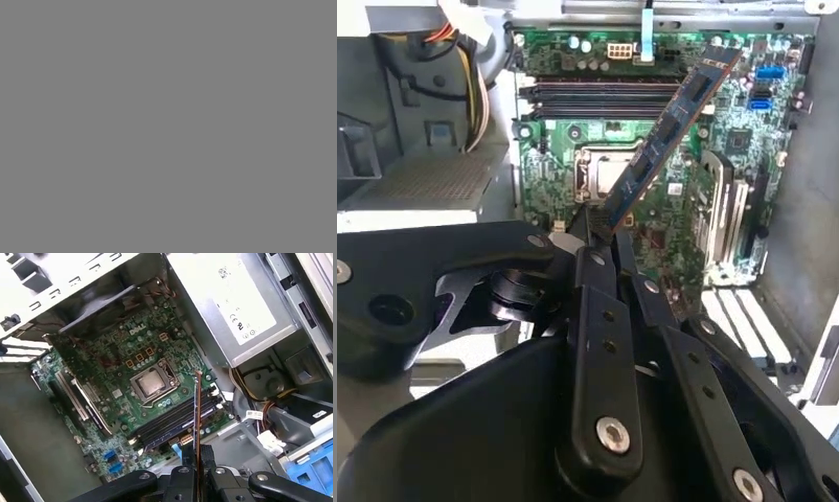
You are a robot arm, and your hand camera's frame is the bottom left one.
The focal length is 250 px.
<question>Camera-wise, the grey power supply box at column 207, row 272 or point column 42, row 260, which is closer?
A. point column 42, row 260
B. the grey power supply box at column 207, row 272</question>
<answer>B</answer>
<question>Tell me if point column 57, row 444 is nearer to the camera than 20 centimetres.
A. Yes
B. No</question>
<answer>B</answer>
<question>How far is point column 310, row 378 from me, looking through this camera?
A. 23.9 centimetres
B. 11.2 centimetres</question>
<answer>A</answer>
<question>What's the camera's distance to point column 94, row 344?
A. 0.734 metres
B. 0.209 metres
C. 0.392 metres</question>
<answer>C</answer>
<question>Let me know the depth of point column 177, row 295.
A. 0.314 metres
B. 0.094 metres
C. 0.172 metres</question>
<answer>A</answer>
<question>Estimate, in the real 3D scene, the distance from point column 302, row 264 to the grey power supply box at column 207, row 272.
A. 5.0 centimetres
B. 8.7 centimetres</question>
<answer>B</answer>
